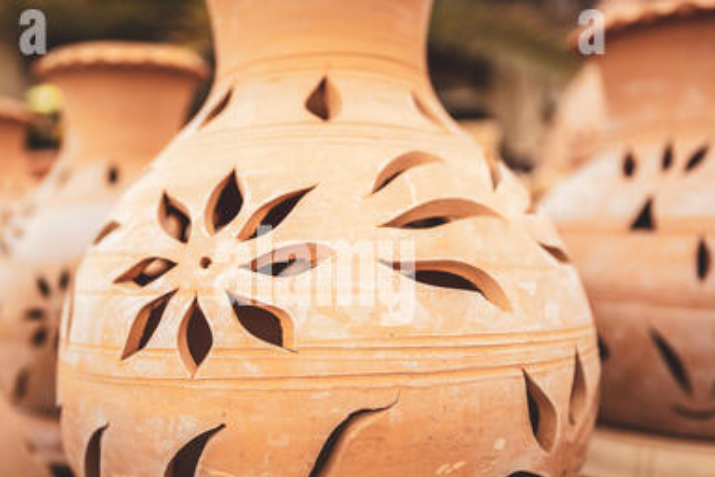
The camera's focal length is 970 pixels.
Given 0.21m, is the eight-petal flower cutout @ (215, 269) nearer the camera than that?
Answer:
No.
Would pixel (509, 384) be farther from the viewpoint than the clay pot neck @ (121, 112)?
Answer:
No.
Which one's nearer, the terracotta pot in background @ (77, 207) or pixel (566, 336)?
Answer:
Pixel (566, 336).
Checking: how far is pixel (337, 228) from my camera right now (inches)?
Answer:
19.7in.
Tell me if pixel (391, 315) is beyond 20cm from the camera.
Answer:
Yes.
